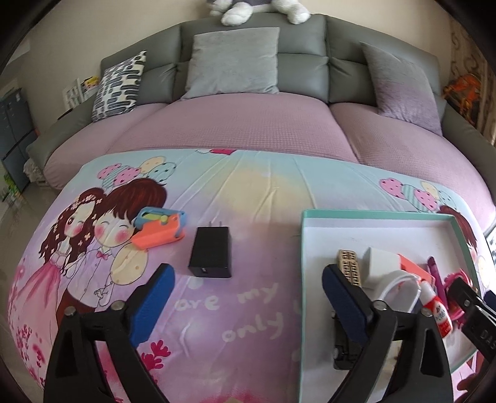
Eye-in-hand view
(1) Is the gripper opening of 3 inches too narrow to fit around the black charger?
Solution: No
(2) In the displayed image, does the cartoon-print cloth near (224, 339) lie down or up relative to the orange-and-blue toy?
Solution: Down
(3) vertically in the picture, does the black charger go down or up to reach the cartoon-print cloth near (224, 339)?
Solution: Down
